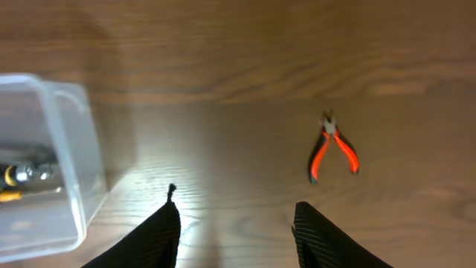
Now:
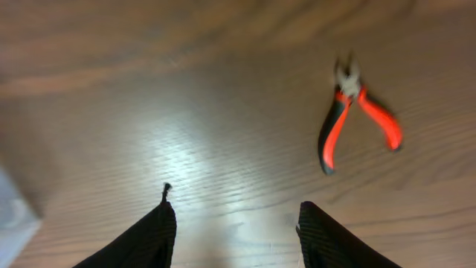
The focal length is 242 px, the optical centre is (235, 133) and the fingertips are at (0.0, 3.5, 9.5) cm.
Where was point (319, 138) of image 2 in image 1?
[309, 158]
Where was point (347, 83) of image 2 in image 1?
[329, 126]
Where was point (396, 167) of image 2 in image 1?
[356, 186]
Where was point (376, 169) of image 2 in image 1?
[343, 186]
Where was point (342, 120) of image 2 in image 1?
[325, 148]
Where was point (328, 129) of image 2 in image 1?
[316, 153]
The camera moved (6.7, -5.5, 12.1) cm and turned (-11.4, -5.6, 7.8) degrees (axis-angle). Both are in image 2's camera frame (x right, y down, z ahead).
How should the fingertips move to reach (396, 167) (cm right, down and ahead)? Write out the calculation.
In image 1: (356, 186)
Lens distortion: small
Corrected for the turn = (356, 186) rotated by (11.4, 5.6, -7.8) degrees = (388, 120)
Parallax in y = 120 - 167 = -47 px
Pixels from centre = 120 - 133 = -13 px
Depth = (focal length · move down - pixels from centre · move ahead) / parallax = (242 · (-5.5) - (-13) · 12.1) / (-47) = (-1331 - (-157.3)) / (-47) = -1173.7 / (-47) = 25.0 cm
Right of the camera = (x - centre x) · depth / focal length = (396 - 235) · 25.0 / 242 = 16.6 cm
Down from the camera = (y - centre y) · depth / focal length = (167 - 133) · 25.0 / 242 = 3.5 cm
From the fingertips = (right, down, depth) - fingertips = (16.6, 3.5, 25.0) - (0.0, 3.5, 9.5) = (16.6, 0.0, 15.5) cm
Would closing now pinch that exact spot? no
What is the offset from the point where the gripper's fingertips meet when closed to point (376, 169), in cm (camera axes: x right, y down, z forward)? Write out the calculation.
In image 1: (343, 186)
Lens distortion: small
Corrected for the turn = (343, 186) rotated by (11.4, 5.6, -7.8) degrees = (374, 121)
Parallax in y = 121 - 169 = -48 px
Pixels from centre = 121 - 133 = -12 px
Depth = (focal length · move down - pixels from centre · move ahead) / parallax = (242 · (-5.5) - (-12) · 12.1) / (-48) = (-1331 - (-145.2)) / (-48) = -1185.8 / (-48) = 24.7 cm
Right of the camera ≈ 14.6 cm
Down from the camera ≈ 3.7 cm
From the fingertips = (right, down, depth) - fingertips = (14.6, 3.7, 24.7) - (0.0, 3.5, 9.5) = (14.6, 0.2, 15.2) cm
Would closing now pinch that exact spot? no
